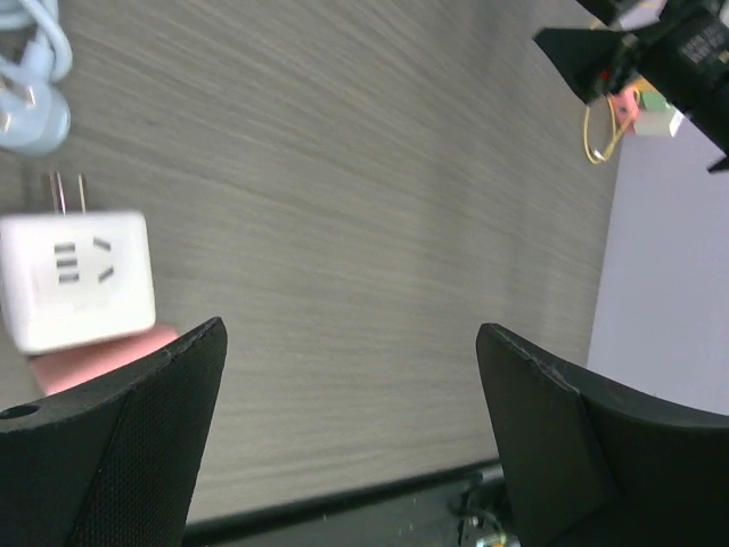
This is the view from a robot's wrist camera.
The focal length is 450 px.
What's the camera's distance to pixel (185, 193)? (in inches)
Approximately 10.8 in.
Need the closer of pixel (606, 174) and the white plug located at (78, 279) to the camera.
The white plug located at (78, 279).
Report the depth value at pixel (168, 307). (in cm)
Approximately 27.3 cm.
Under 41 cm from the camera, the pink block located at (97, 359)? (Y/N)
Y.
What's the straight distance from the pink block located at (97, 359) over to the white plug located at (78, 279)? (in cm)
Approximately 3.9 cm.
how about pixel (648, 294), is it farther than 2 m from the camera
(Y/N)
N.
